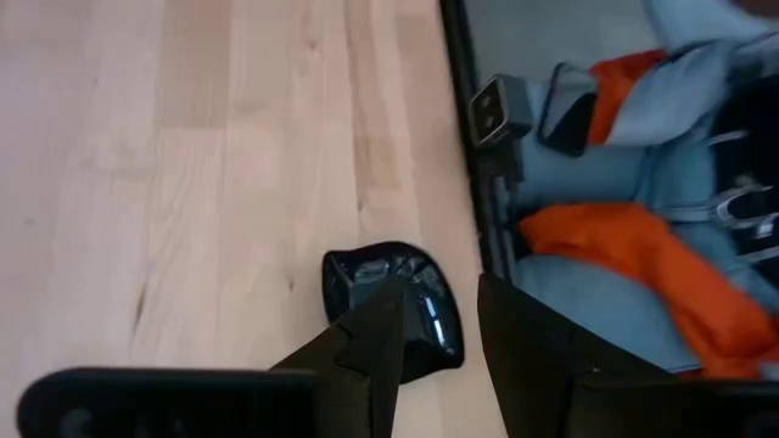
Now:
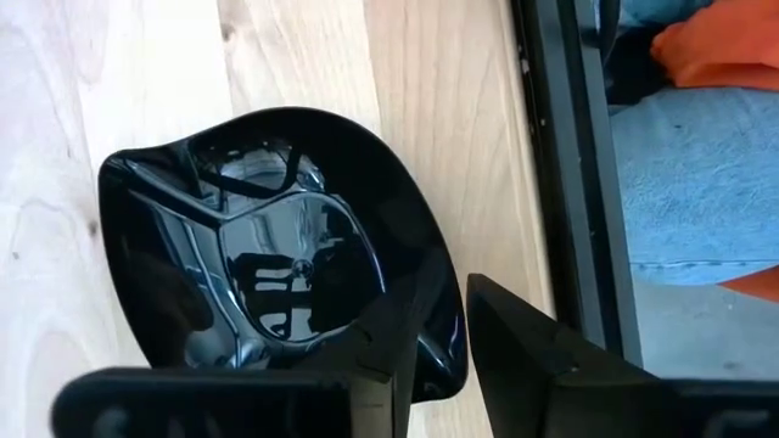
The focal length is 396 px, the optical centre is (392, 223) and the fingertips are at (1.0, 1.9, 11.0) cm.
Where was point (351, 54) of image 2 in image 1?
[411, 221]
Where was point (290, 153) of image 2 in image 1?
[407, 257]
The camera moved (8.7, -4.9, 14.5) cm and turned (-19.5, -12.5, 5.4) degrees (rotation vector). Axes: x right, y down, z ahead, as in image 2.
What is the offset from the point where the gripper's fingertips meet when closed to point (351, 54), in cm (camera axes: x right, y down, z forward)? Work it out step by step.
In image 1: (411, 221)
Lens distortion: small
Without the rotation = (411, 221) rotated by (19.5, 12.5, -5.4) degrees = (498, 71)
Shift in x = 498 - 351 = 147 px
Pixels from centre = 498 - 392 = 106 px
Depth = (focal length × move right - pixels from centre × move ahead) / shift = (396 × 8.7 - 106 × 14.5) / 147 = (3445.2 - 1537) / 147 = 1908.2 / 147 = 13.0 cm
Right of the camera = (x - centre x) × depth / focal length = (351 - 392) × 13.0 / 396 = -1.3 cm
Down from the camera = (y - centre y) × depth / focal length = (54 - 223) × 13.0 / 396 = -5.5 cm
From the fingertips = (right, down, depth) - fingertips = (-1.3, -5.5, 13.0) - (1.0, 1.9, 11.0) = (-2.3, -7.4, 2.0) cm
Between the fingers? no
